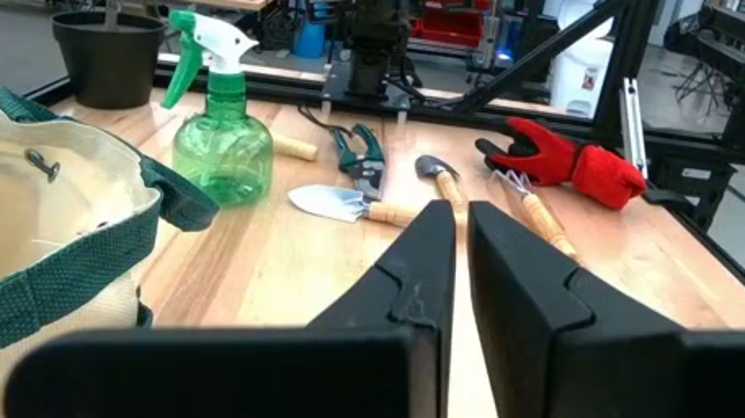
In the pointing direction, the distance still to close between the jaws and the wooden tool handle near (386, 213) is 0.33 metres.
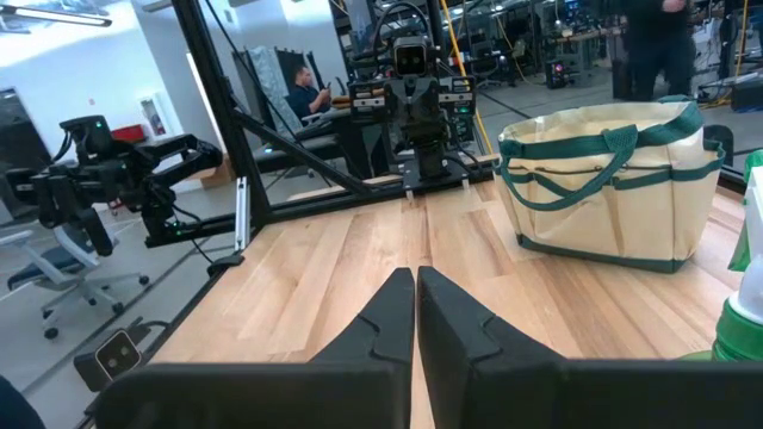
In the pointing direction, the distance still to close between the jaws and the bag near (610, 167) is 0.24 metres.
